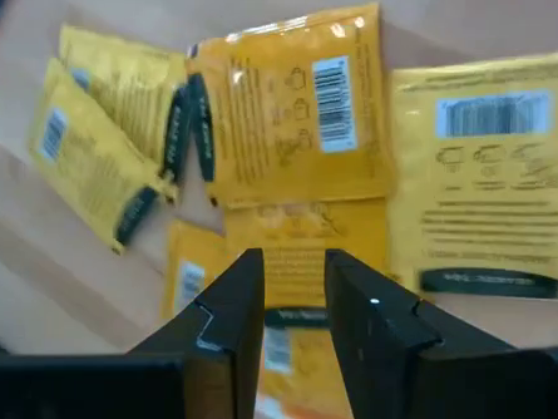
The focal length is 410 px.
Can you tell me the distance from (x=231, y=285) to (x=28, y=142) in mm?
187

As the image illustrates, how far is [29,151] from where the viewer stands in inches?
8.42

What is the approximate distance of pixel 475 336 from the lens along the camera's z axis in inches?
2.55

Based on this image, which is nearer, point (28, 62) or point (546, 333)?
point (546, 333)

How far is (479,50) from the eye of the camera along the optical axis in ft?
0.413

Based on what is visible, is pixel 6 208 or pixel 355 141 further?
pixel 6 208

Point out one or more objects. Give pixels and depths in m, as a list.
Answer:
- yellow sachet (296, 246): 0.159 m

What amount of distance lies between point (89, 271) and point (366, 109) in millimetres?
171

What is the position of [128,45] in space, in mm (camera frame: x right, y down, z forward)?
(-64, -69, 169)

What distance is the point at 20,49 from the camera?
19.7 cm

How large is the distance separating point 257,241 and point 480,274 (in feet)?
0.267

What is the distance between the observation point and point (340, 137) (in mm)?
143

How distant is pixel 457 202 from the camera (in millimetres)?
138

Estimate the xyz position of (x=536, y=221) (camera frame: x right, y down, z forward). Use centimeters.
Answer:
(8.0, 0.4, 13.0)

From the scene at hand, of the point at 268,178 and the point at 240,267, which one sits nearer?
the point at 240,267

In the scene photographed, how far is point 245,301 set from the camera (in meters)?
0.074

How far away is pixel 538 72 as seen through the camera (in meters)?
0.120

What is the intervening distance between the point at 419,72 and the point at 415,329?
9.4cm
